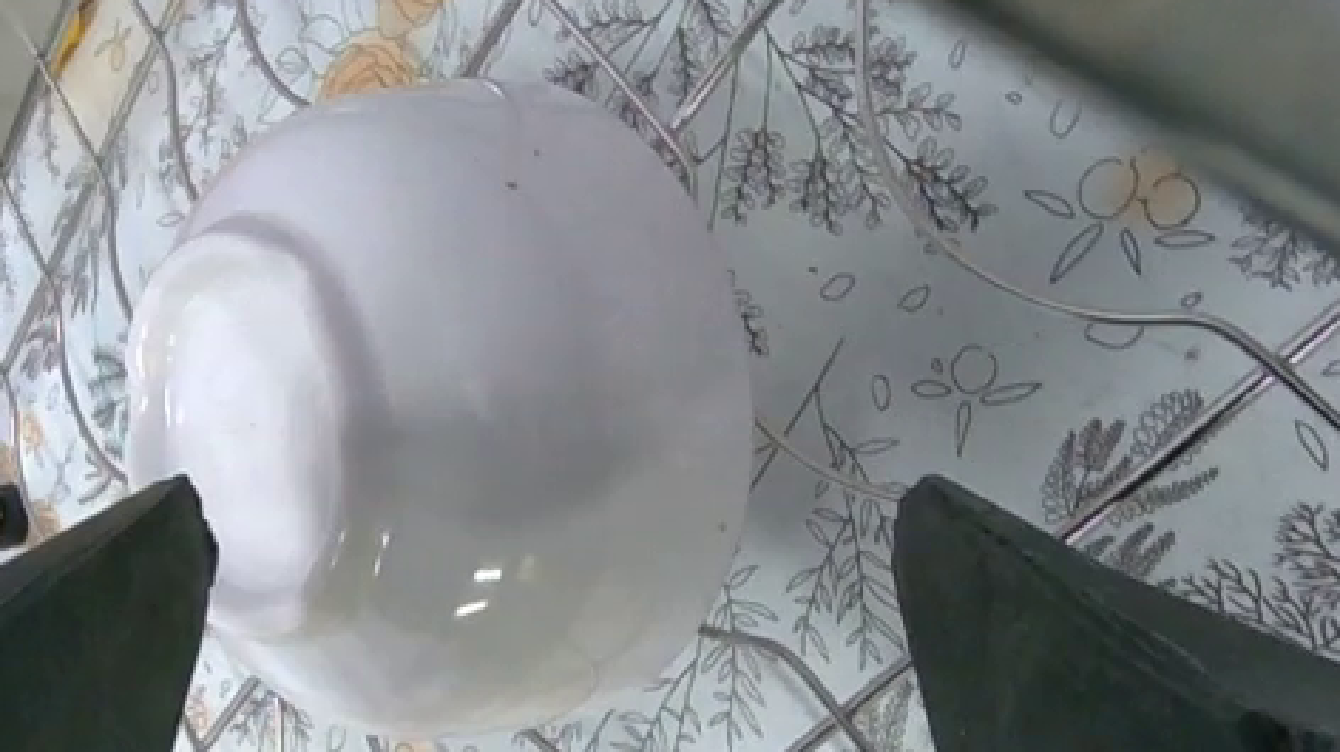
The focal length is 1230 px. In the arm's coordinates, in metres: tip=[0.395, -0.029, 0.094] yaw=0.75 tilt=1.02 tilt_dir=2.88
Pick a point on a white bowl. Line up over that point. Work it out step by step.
White bowl: pixel (441, 395)
Going straight down, the gripper lands at: (895, 416)
Gap right in the picture ≈ -0.018 m
Gap up in the picture ≈ 0.010 m
Picture right, in the arm's axes = (cos(yaw), sin(yaw)) = (cos(0.75), sin(0.75)) = (0.732, 0.682)
Picture up, in the arm's axes = (-sin(yaw), cos(yaw)) = (-0.682, 0.732)
Move = gap right × picture right + gap up × picture up = -0.018 × (0.732, 0.682) + 0.010 × (-0.682, 0.732) = (-0.020, -0.005) m
Goal = tip + move = (0.395, -0.029) + (-0.020, -0.005) = (0.375, -0.034) m
Distance to move = √((-0.020)² + (-0.005)²) = 0.021 m
Lined up before the move (within 0.02 m)? 0.021 ≥ 0.02, so no
